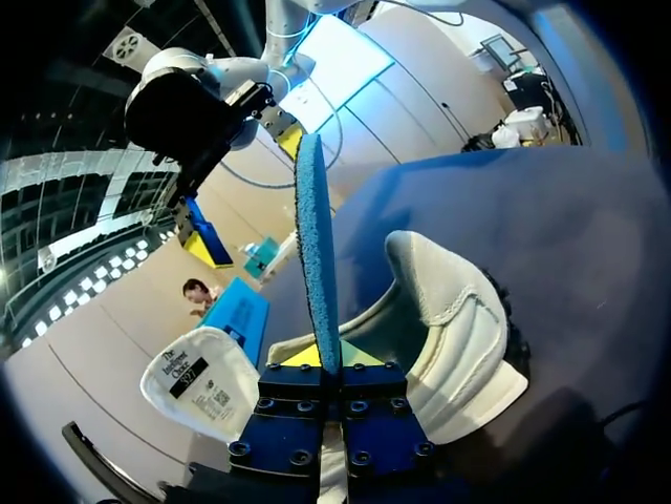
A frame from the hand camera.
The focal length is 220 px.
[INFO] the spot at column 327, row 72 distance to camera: 1136 mm
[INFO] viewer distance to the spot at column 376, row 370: 80 mm
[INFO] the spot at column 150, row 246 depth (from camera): 4671 mm
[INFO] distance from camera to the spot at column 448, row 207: 306 mm
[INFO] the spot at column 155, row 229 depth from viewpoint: 5064 mm
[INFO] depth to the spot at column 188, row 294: 1699 mm
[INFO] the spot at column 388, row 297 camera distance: 129 mm
